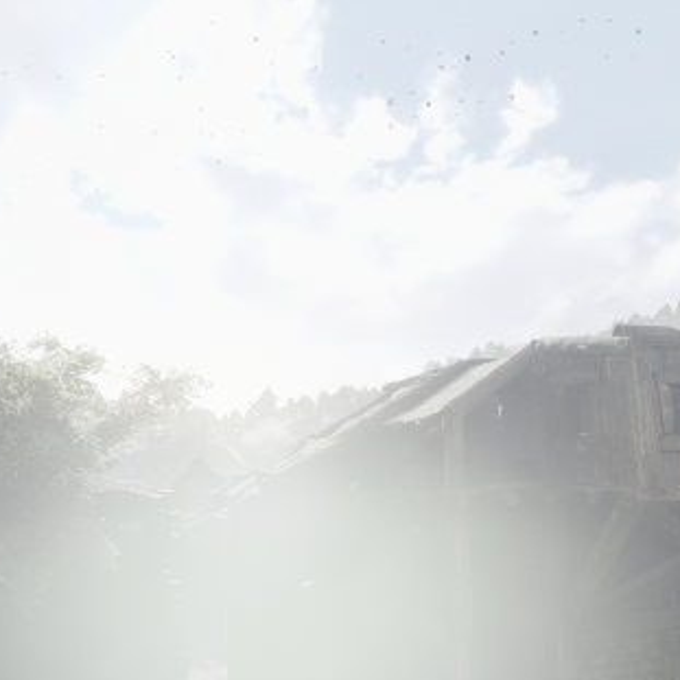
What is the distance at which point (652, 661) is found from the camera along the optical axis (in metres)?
14.8

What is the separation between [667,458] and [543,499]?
7.78 feet

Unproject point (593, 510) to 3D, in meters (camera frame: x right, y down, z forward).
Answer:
(5.21, 3.72, 15.09)

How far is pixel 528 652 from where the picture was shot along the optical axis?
14.8 meters

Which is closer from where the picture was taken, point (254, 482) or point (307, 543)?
point (307, 543)

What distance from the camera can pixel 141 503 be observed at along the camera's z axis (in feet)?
67.5

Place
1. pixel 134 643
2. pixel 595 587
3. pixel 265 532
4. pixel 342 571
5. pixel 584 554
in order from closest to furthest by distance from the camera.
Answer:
pixel 595 587, pixel 584 554, pixel 265 532, pixel 342 571, pixel 134 643

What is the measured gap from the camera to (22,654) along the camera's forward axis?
67.5ft

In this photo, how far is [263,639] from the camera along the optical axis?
1638 centimetres

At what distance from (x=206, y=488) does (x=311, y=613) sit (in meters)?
29.5

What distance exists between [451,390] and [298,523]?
4526mm

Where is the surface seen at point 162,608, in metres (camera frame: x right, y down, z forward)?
(-6.31, 9.67, 23.13)

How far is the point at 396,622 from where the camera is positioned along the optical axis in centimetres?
1547

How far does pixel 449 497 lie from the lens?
45.8 feet

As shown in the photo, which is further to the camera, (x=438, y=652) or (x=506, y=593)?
(x=438, y=652)

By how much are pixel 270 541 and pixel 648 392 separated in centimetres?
885

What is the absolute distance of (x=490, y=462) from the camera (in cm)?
2277

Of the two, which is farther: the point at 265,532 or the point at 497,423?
the point at 497,423

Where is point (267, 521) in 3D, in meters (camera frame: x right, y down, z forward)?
(-1.83, 4.62, 16.87)

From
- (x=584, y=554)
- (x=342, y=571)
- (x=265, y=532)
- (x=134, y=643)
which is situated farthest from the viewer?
(x=134, y=643)

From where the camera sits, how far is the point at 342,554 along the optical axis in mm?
20313

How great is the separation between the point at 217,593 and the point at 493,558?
22.2 metres

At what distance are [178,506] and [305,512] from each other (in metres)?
27.3
